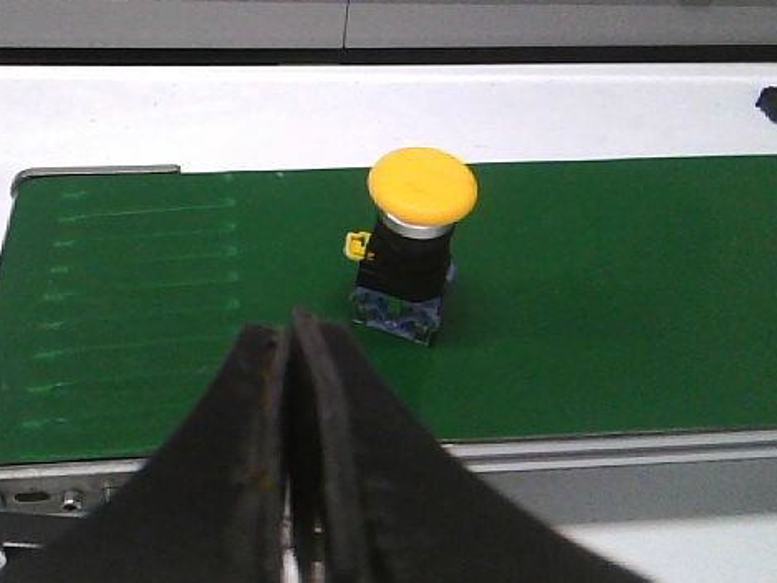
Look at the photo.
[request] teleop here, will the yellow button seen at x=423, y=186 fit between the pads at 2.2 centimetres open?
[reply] no
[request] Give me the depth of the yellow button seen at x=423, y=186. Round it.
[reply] It's roughly 29 centimetres from the lens.
